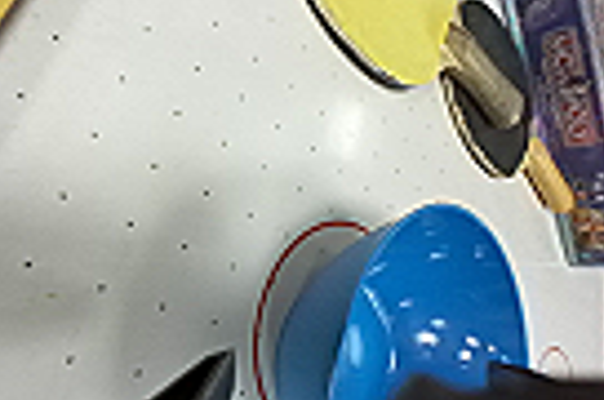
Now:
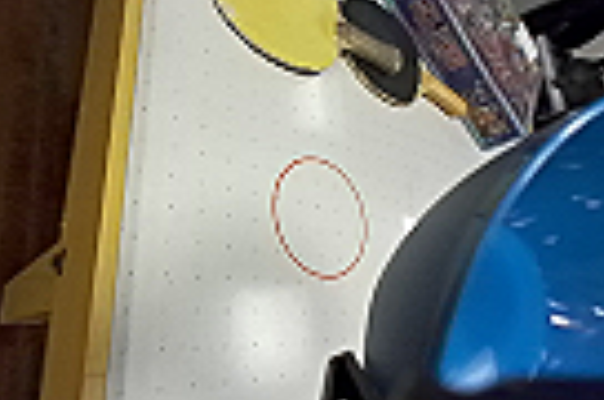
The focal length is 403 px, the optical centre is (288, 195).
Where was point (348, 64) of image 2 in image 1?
[445, 92]
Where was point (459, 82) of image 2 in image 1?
[574, 165]
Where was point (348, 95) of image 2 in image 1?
[433, 138]
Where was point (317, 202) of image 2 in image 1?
hidden
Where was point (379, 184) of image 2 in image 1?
hidden
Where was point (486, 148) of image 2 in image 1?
[575, 265]
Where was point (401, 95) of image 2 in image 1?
[501, 161]
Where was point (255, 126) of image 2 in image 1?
[277, 143]
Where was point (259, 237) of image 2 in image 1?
hidden
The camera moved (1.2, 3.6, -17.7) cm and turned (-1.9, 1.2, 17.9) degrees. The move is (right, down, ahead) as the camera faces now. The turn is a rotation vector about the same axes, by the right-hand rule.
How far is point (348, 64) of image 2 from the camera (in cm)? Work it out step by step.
Same point in image 1: (445, 92)
Lens distortion: small
Corrected for the turn = (445, 92) rotated by (1.9, -1.2, -17.9) degrees = (396, 36)
Shift in x = 396 - 348 = 48 px
Pixels from centre = 396 - 288 = 108 px
Depth = (focal length × move right - pixels from centre × move ahead) / shift = (403 × 1.2 - 108 × (-17.7)) / 48 = (483.6 - (-1911.6)) / 48 = 2395.2 / 48 = 49.9 cm
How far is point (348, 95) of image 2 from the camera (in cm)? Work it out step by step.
Same point in image 1: (433, 138)
Lens distortion: small
Corrected for the turn = (433, 138) rotated by (1.9, -1.2, -17.9) degrees = (398, 84)
Shift in x = 398 - 348 = 50 px
Pixels from centre = 398 - 288 = 110 px
Depth = (focal length × move right - pixels from centre × move ahead) / shift = (403 × 1.2 - 110 × (-17.7)) / 50 = (483.6 - (-1947)) / 50 = 2430.6 / 50 = 48.6 cm
